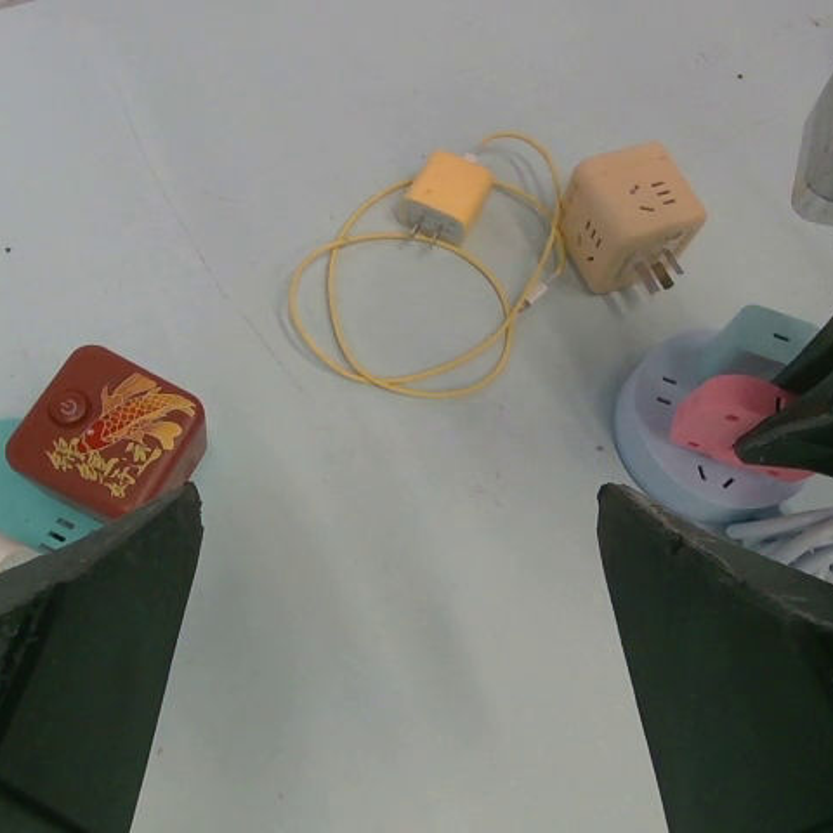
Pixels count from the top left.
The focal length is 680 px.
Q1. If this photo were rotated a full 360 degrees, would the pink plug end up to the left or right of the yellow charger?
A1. right

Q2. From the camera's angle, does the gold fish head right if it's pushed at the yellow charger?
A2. yes

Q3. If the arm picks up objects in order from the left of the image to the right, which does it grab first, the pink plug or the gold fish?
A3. the gold fish

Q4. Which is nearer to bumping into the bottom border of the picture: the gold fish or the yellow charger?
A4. the gold fish

